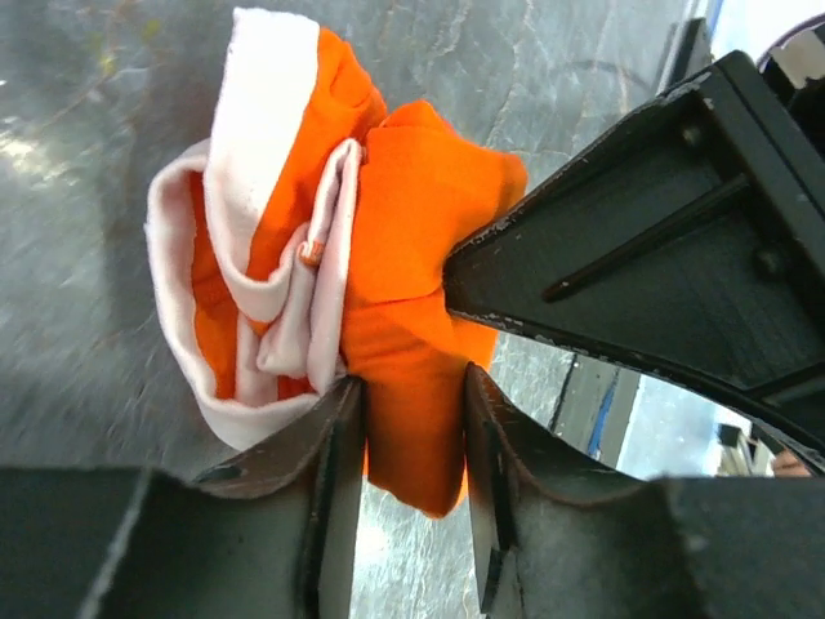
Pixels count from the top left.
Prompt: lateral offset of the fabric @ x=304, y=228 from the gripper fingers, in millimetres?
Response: Left by 25 millimetres

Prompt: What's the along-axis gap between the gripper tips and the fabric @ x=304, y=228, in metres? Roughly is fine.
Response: 0.01 metres

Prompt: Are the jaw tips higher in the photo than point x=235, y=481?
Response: Yes

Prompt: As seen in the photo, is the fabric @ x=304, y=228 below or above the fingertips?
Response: Above

